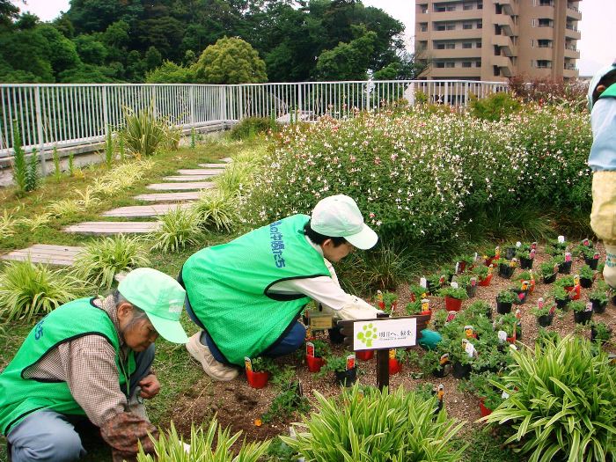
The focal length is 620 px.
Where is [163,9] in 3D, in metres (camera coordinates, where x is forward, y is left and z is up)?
(32.41, 7.52, 11.52)

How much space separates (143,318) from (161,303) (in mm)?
130

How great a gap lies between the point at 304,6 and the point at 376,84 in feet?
60.6

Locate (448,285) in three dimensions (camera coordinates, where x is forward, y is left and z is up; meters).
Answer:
(5.14, -1.16, -0.45)

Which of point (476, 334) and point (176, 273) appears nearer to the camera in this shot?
point (476, 334)

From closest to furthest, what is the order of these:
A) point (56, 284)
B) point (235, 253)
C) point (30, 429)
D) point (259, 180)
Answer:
point (30, 429) → point (235, 253) → point (56, 284) → point (259, 180)

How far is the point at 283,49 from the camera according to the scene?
30734mm

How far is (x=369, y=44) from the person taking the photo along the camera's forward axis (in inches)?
1110

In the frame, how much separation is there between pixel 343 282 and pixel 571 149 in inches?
141

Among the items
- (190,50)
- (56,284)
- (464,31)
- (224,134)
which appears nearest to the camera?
(56,284)

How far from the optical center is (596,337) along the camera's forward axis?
3855mm

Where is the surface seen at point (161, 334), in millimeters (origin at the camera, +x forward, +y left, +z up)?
(2549, 599, -424)

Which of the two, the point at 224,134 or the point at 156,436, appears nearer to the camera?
the point at 156,436

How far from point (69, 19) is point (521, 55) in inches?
1215

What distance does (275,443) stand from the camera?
2.88 meters

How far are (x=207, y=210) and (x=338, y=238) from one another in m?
3.50

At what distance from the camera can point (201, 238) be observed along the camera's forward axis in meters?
6.37

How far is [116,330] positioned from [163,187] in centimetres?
597

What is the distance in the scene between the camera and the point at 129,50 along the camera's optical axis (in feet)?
104

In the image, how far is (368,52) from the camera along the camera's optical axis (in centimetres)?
2850

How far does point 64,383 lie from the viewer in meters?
2.65

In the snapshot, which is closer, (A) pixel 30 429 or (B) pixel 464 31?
(A) pixel 30 429

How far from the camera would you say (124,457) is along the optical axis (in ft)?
8.31
